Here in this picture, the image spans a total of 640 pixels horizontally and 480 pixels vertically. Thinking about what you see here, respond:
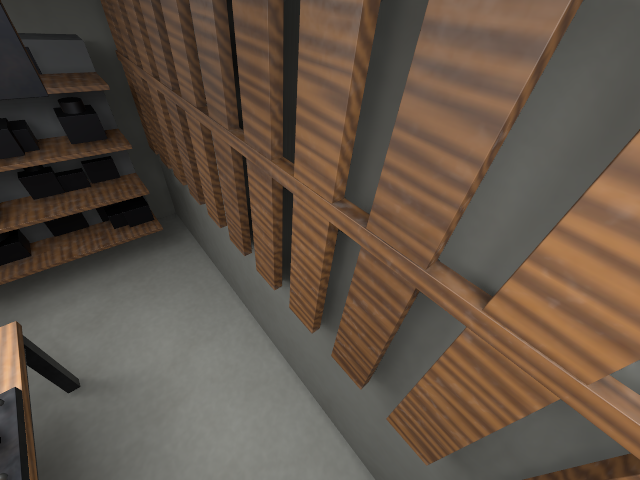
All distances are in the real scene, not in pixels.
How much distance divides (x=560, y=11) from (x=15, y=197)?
10.154ft

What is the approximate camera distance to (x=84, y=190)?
7.177 feet

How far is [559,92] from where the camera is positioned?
0.413 m

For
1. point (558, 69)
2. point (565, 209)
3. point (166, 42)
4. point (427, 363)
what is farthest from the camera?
point (166, 42)

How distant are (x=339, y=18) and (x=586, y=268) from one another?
1.963ft

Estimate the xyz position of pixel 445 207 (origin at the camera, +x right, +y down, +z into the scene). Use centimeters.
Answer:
(23.7, -6.1, 50.5)

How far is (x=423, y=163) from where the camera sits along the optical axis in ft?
1.654

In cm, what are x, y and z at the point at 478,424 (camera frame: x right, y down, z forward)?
(39.1, 45.5, 65.8)

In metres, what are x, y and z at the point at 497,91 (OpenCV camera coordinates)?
(0.252, -0.210, 0.379)

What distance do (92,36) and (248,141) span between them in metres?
2.292

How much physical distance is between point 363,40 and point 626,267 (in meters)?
0.556

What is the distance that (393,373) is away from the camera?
41.87 inches

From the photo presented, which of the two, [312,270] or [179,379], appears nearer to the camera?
[312,270]

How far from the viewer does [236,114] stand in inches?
42.04

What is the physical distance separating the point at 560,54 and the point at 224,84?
0.960 m

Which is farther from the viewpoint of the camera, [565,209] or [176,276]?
[176,276]

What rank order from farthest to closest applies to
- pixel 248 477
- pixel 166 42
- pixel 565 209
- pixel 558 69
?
1. pixel 248 477
2. pixel 166 42
3. pixel 565 209
4. pixel 558 69

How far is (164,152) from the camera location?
2.119m

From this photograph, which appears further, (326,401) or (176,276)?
(176,276)

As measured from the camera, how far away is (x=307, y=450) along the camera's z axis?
5.774ft

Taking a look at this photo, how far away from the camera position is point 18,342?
4.613 feet

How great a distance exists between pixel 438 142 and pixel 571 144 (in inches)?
7.82

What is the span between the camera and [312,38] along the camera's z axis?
0.587m
